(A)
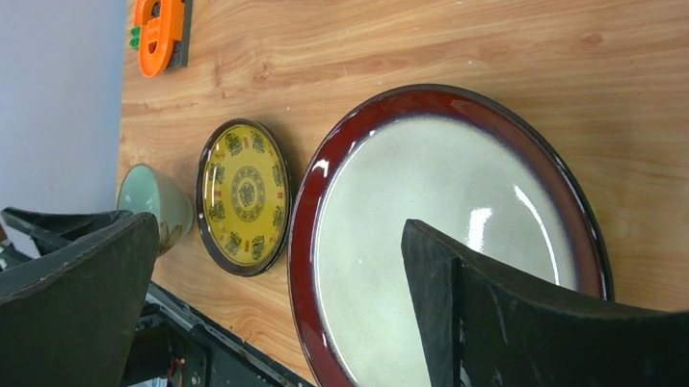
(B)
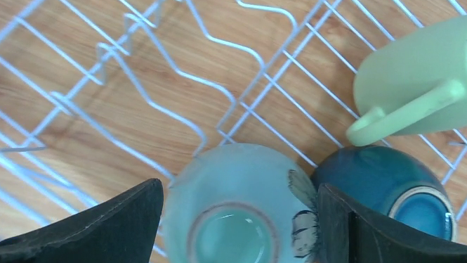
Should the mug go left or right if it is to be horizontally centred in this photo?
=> left
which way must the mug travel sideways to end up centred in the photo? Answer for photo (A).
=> right
